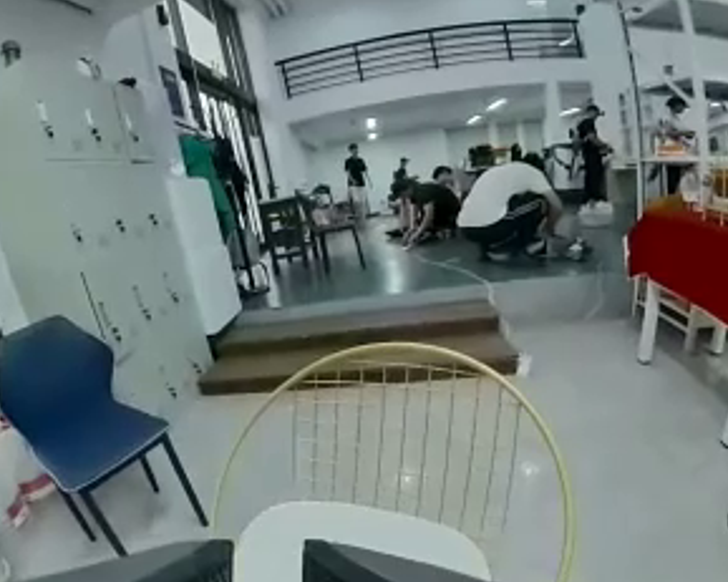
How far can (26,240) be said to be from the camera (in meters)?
1.20

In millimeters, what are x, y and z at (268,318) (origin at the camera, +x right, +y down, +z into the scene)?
(-663, 185, 2613)

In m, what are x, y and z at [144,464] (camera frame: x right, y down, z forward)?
(-0.830, 0.661, 1.202)

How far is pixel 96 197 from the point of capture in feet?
4.59

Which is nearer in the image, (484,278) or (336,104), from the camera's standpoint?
(484,278)

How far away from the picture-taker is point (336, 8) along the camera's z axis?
16.730 ft

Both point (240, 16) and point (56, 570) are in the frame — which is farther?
point (240, 16)

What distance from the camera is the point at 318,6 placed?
16.736ft

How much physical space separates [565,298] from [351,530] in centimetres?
232.2

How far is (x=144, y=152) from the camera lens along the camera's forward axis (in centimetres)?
181.5

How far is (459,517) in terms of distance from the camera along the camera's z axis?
3.546 ft

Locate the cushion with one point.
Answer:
[369, 542]

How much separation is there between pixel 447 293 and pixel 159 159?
1911 millimetres

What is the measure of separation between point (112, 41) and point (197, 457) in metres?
2.87

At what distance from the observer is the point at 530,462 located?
128.9cm

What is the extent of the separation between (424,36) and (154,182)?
4940mm

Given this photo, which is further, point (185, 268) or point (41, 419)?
point (185, 268)

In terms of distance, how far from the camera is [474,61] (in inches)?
210.51
